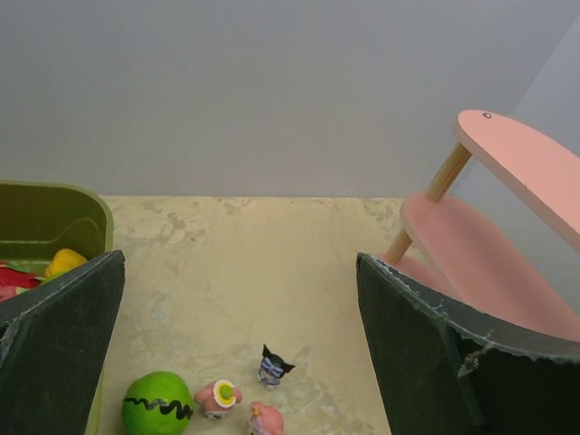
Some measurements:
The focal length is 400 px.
Operator: How far do the arm's fingertips sit from the round green ball?
[A] 374 mm
[B] 251 mm
[C] 168 mm
Robot: A
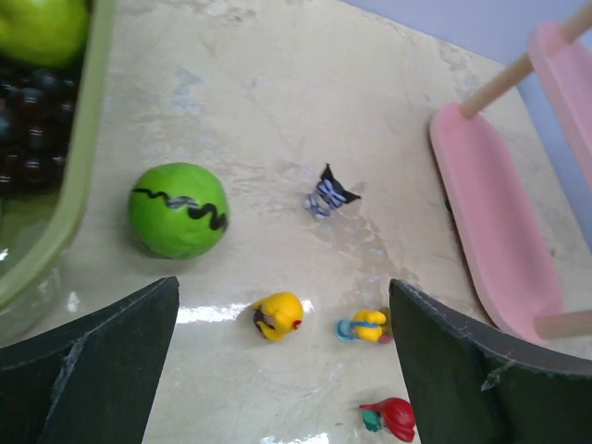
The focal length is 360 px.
Operator: How far do the arm's fingertips sit from the yellow toy near [278, 314]?
[A] 236 mm
[B] 106 mm
[C] 351 mm
[D] 158 mm
Robot: D
